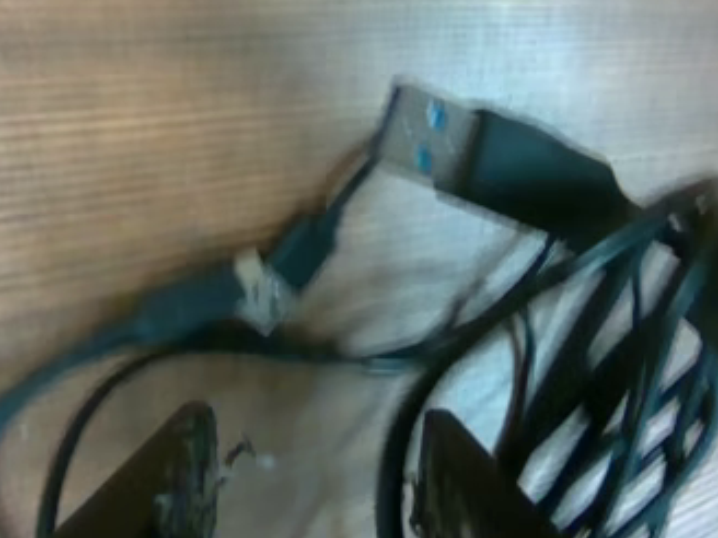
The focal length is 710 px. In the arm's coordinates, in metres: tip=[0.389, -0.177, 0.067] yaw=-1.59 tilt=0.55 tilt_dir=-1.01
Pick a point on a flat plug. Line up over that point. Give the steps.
Flat plug: at (434, 141)
Where the gripper would land: (167, 284)
Gap right in the image ≈ 0.018 m
Gap up in the image ≈ 0.039 m
Image right, in the arm's axes = (cos(yaw), sin(yaw)) = (cos(-1.59), sin(-1.59)) = (-0.019, -1.000)
Image up, in the arm's axes = (-sin(yaw), cos(yaw)) = (1.000, -0.019)
Move = gap right × image right + gap up × image up = 0.018 × (-0.019, -1.000) + 0.039 × (1.000, -0.019) = (0.039, -0.019) m
Goal = tip + move = (0.389, -0.177) + (0.039, -0.019) = (0.428, -0.196) m
Distance to move = √(0.039² + (-0.019)²) = 0.043 m
Lined up before moving (within 0.02 m)? 0.043 ≥ 0.02, so no
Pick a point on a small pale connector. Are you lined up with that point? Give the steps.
Small pale connector: at (263, 287)
Where the gripper would land: (167, 284)
Gap right in the image ≈ 0.024 m
Gap up in the image ≈ -0.005 m
Image right, in the arm's axes = (cos(yaw), sin(yaw)) = (cos(-1.59), sin(-1.59)) = (-0.019, -1.000)
Image up, in the arm's axes = (-sin(yaw), cos(yaw)) = (1.000, -0.019)
Move = gap right × image right + gap up × image up = 0.024 × (-0.019, -1.000) + (-0.005) × (1.000, -0.019) = (-0.005, -0.024) m
Goal = tip + move = (0.389, -0.177) + (-0.005, -0.024) = (0.384, -0.201) m
Distance to move = √((-0.005)² + (-0.024)²) = 0.025 m
Lined up (within 0.02 m)? 0.025 ≥ 0.02, so no
